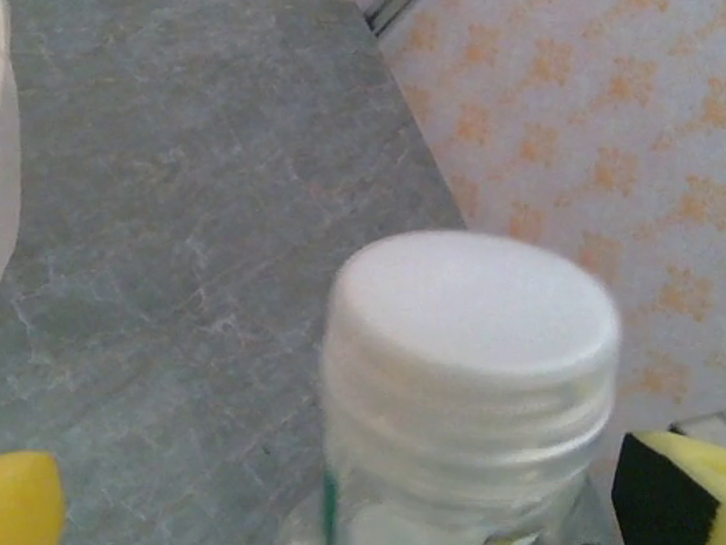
greater camera distance (point (268, 466), point (691, 32)): Point (691, 32).
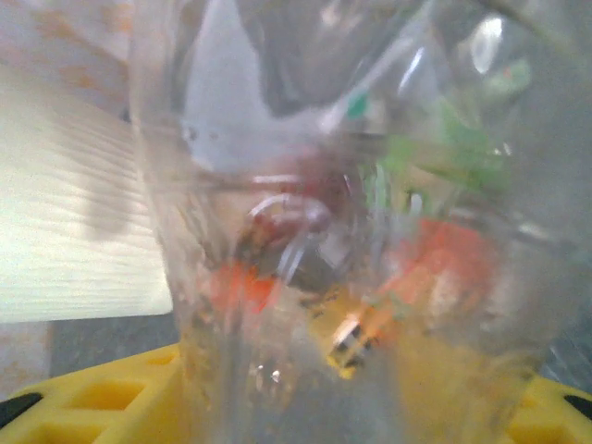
greater camera distance (point (109, 243), point (15, 380)): Point (15, 380).
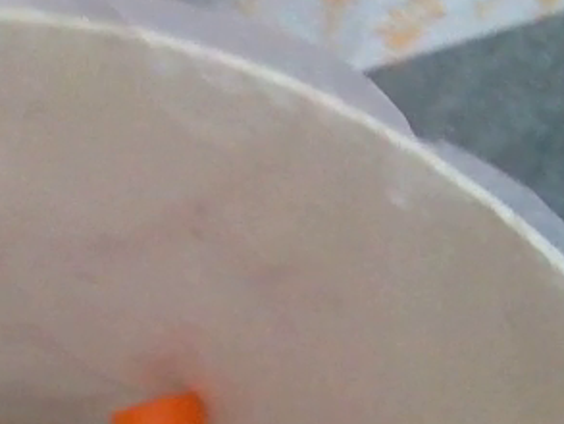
greater camera distance (point (545, 320), point (176, 201)): Point (176, 201).
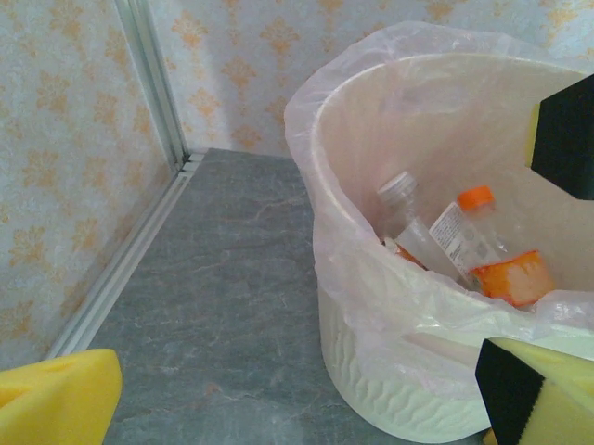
greater camera distance (point (376, 182), point (68, 339)): Point (68, 339).
